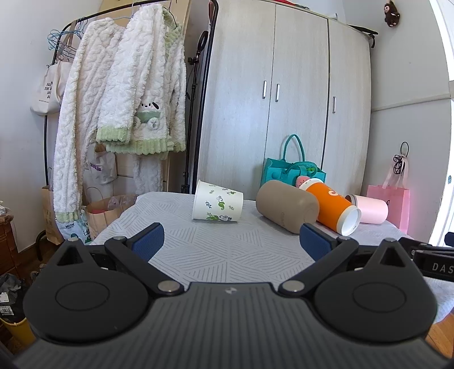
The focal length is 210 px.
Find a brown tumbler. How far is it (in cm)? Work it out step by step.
Location: (290, 206)
Edges: (279, 225), (295, 186)
Apparent size = √((295 - 279)² + (225 - 186)²) = 42 px
True size ≈ 7.1 cm
Distance = focal length · true size / apparent size = 210 · 7.1 / 42 = 35.5 cm
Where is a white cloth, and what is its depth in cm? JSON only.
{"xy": [85, 85], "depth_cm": 66.6}
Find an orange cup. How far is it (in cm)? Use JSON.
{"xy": [338, 214], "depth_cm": 33.8}
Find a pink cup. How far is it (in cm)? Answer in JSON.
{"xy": [374, 209], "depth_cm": 39.1}
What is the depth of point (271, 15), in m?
0.942
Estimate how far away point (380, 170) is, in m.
1.022
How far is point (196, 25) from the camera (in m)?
1.142
